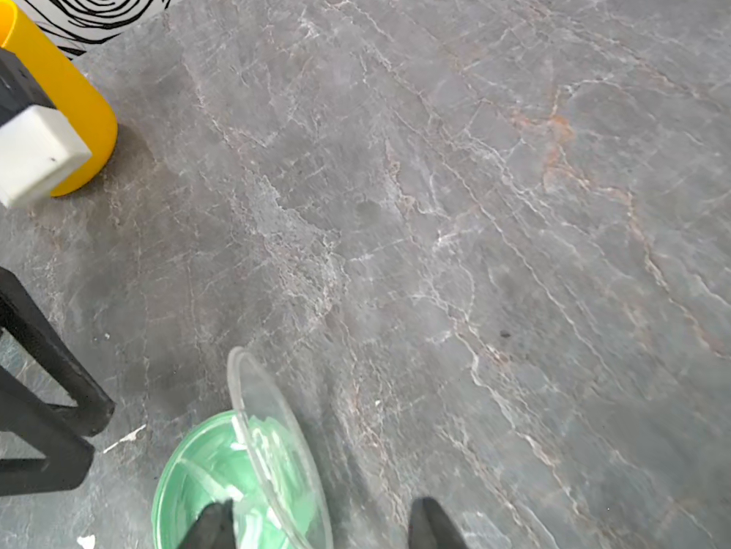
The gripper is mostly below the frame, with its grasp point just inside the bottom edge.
**How far is the lid in front of your fingers, counting only the direction they point? Tell me briefly.**
The lid: 92 mm.

**How far is the lid laterally from where the fingertips are? Tell me briefly.**
Maybe 24 mm left.

